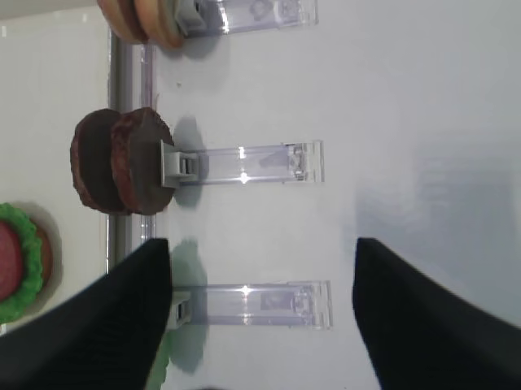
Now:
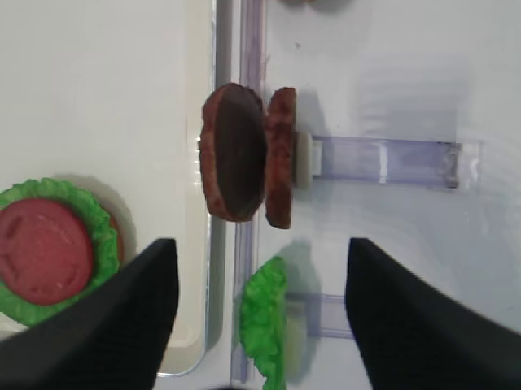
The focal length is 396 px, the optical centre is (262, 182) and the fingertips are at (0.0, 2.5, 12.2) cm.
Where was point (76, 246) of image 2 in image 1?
[9, 253]
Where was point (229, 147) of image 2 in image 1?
[97, 153]
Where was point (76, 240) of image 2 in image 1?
[8, 248]
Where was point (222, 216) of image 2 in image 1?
[91, 204]
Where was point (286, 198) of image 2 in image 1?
[128, 182]
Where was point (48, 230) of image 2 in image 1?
out of view
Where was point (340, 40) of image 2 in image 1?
[210, 78]
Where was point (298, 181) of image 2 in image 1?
[161, 181]
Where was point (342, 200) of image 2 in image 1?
[218, 201]
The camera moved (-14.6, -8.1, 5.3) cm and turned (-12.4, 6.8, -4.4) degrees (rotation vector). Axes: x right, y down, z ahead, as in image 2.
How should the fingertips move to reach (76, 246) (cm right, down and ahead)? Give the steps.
In image 1: (9, 253)
Lens distortion: small
With the camera's turn undone = (9, 253) rotated by (12.4, -6.8, 4.4) degrees = (-62, 146)
Parallax in x = -62 - 76 = -138 px
Pixels from centre = -62 - 262 = -324 px
Depth = (focal length × move right - pixels from centre × move ahead) / parallax = (396 × (-14.6) - (-324) × 5.3) / (-138) = (-5781.6 - (-1717.2)) / (-138) = -4064.4 / (-138) = 29.5 cm
Right of the camera = (x - centre x) × depth / focal length = (76 - 262) × 29.5 / 396 = -13.9 cm
Down from the camera = (y - centre y) × depth / focal length = (246 - 182) × 29.5 / 396 = 4.8 cm
From the fingertips = (right, down, depth) - fingertips = (-13.9, 4.8, 29.5) - (0.0, 2.5, 12.2) = (-13.9, 2.3, 17.3) cm
Between the fingers? no
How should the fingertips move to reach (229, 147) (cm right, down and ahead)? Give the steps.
In image 1: (97, 153)
Lens distortion: small
With the camera's turn undone = (97, 153) rotated by (12.4, -6.8, 4.4) degrees = (36, 43)
Parallax in x = 36 - 229 = -193 px
Pixels from centre = 36 - 262 = -226 px
Depth = (focal length × move right - pixels from centre × move ahead) / parallax = (396 × (-14.6) - (-226) × 5.3) / (-193) = (-5781.6 - (-1197.8)) / (-193) = -4583.8 / (-193) = 23.8 cm
Right of the camera = (x - centre x) × depth / focal length = (229 - 262) × 23.8 / 396 = -2.0 cm
Down from the camera = (y - centre y) × depth / focal length = (147 - 182) × 23.8 / 396 = -2.1 cm
From the fingertips = (right, down, depth) - fingertips = (-2.0, -2.1, 23.8) - (0.0, 2.5, 12.2) = (-2.0, -4.6, 11.6) cm
Between the fingers? no
